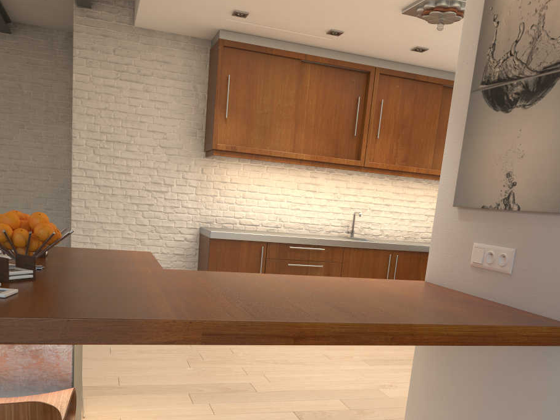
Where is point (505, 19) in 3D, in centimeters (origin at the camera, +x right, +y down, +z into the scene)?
(96, -79, 251)

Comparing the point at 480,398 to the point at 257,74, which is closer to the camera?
the point at 480,398

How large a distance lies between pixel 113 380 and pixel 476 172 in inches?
100.0

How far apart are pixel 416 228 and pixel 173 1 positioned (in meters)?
3.76

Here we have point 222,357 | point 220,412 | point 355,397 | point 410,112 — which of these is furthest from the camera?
point 410,112

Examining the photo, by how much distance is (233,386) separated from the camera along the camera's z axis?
351 centimetres

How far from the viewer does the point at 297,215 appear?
632 cm

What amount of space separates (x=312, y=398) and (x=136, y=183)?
326 centimetres

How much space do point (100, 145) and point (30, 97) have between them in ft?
6.06

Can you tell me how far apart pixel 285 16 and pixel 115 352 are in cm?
318

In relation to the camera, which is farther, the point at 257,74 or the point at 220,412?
the point at 257,74

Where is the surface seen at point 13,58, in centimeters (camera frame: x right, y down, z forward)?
(-315, -176, 677)

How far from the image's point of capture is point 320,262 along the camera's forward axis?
5.78 m

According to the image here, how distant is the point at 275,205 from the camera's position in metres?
6.23

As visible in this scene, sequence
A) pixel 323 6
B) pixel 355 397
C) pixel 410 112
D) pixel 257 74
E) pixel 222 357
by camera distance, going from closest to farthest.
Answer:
pixel 355 397
pixel 222 357
pixel 323 6
pixel 257 74
pixel 410 112

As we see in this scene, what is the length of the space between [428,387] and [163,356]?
2.19 m

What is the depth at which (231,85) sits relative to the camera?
5.59 m

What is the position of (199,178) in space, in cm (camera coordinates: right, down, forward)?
(-87, -32, 595)

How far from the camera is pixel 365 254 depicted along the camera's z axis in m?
5.95

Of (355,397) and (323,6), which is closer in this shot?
(355,397)

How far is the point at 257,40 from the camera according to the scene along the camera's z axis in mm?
5652

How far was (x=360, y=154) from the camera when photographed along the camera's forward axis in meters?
6.05

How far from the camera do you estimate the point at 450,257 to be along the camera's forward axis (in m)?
2.68
